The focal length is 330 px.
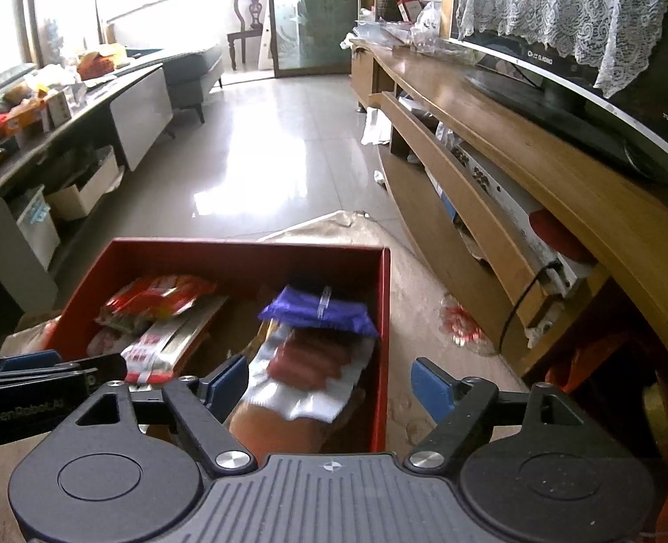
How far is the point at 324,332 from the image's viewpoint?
0.219m

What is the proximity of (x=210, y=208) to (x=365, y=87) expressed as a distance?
795mm

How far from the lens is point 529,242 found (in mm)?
332

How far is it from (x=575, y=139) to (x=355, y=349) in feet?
1.492

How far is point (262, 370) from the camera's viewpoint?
0.192 m

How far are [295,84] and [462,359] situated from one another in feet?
7.430

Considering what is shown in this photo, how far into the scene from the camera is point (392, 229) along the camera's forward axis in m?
0.822

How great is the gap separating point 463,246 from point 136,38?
3.794m

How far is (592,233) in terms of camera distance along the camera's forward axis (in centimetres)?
21.6

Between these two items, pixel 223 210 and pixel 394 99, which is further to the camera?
pixel 223 210

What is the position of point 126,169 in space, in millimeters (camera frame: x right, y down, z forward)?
(-693, -351, 907)

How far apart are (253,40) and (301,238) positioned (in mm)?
3216

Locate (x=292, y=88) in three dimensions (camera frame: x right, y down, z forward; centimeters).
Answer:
(-26.8, -120.6, 191.8)

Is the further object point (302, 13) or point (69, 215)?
point (302, 13)

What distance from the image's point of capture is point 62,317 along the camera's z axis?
0.215 m

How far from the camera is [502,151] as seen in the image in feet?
1.028

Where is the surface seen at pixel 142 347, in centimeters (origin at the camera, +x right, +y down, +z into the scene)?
(-14.9, 5.7, 21.9)

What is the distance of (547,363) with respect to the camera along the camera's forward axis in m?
0.338

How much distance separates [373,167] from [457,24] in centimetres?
57.0

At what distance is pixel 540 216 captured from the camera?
1.078ft

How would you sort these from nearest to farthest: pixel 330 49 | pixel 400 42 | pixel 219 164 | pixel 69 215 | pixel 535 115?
pixel 535 115
pixel 69 215
pixel 400 42
pixel 219 164
pixel 330 49

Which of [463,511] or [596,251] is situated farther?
[596,251]

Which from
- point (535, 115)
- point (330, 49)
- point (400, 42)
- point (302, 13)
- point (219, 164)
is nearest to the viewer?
point (535, 115)
